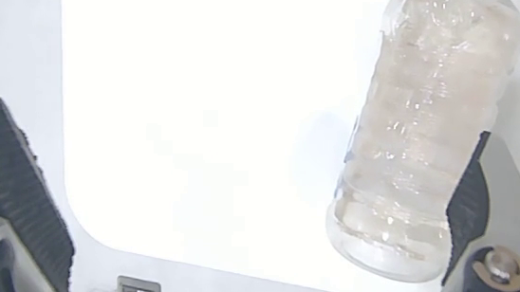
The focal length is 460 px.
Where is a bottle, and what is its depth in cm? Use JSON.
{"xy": [451, 31], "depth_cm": 19.9}
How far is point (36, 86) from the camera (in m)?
1.08
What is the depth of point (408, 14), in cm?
20.9
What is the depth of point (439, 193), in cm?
20.9
